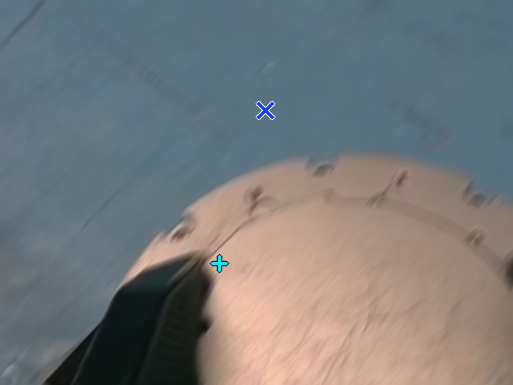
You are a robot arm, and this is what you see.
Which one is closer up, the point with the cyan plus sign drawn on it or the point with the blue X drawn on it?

the point with the cyan plus sign drawn on it

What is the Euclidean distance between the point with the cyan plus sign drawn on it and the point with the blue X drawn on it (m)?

0.096 metres

